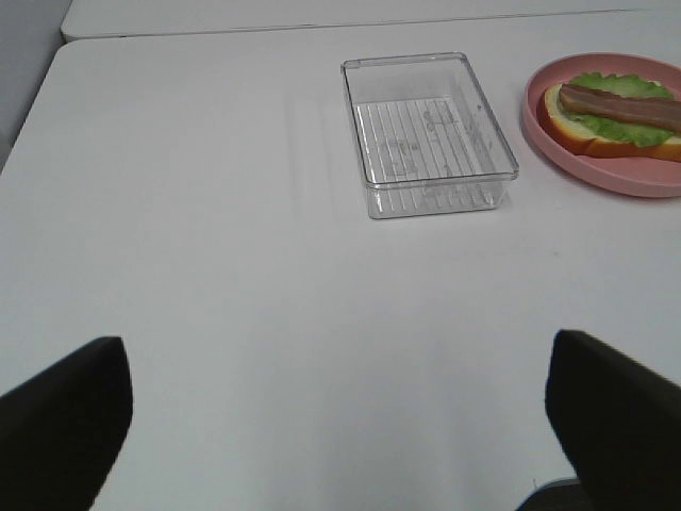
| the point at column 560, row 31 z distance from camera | 26.9 inches |
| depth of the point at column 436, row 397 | 14.5 inches |
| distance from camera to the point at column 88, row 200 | 19.4 inches |
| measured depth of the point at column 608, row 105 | 20.7 inches |
